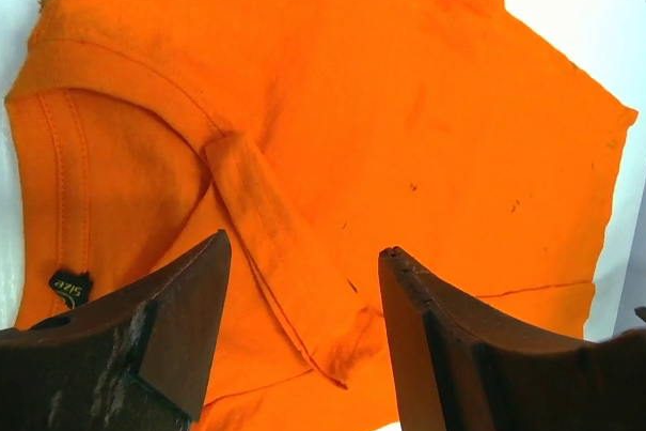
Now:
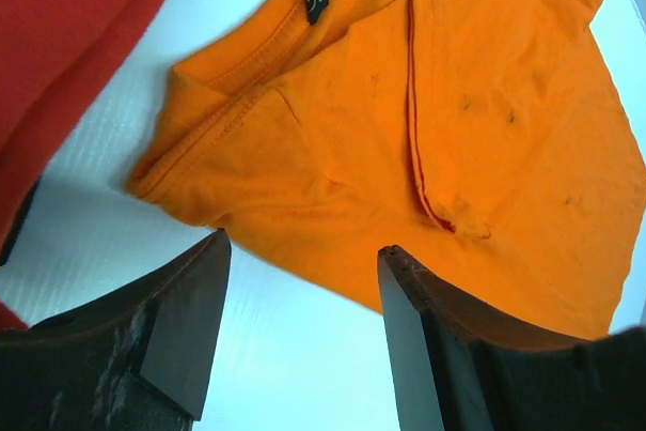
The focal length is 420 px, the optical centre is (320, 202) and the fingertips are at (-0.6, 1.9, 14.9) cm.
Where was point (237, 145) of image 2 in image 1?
out of view
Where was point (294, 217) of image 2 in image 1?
out of view
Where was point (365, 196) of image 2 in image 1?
[239, 399]
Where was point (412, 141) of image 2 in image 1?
[279, 316]
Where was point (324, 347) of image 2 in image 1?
out of view
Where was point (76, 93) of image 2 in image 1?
out of view
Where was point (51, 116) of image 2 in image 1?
out of view
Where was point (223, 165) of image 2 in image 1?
out of view
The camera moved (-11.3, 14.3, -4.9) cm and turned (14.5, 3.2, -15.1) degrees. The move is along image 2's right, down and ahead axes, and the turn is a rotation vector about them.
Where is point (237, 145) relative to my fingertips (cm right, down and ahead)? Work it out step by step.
Same point in image 1: out of view, so can't triangulate
Depth by eye ~ 17.9 cm
Right of the camera = (x - centre x) * depth / focal length = (237 - 320) * 17.9 / 420 = -3.5 cm
Down from the camera = (y - centre y) * depth / focal length = (145 - 202) * 17.9 / 420 = -2.4 cm
Offset = (right, down, depth) - fingertips = (-3.5, -2.4, 17.9) - (-0.6, 1.9, 14.9) = (-2.9, -4.3, 3.0) cm
Would closing now pinch that exact spot? no
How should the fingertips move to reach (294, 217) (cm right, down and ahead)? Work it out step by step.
Same point in image 1: out of view, so can't triangulate
Depth by eye ~ 21.0 cm
Right of the camera = (x - centre x) * depth / focal length = (294 - 320) * 21.0 / 420 = -1.3 cm
Down from the camera = (y - centre y) * depth / focal length = (217 - 202) * 21.0 / 420 = 0.8 cm
Offset = (right, down, depth) - fingertips = (-1.3, 0.8, 21.0) - (-0.6, 1.9, 14.9) = (-0.7, -1.1, 6.1) cm
Would closing now pinch that exact spot? no
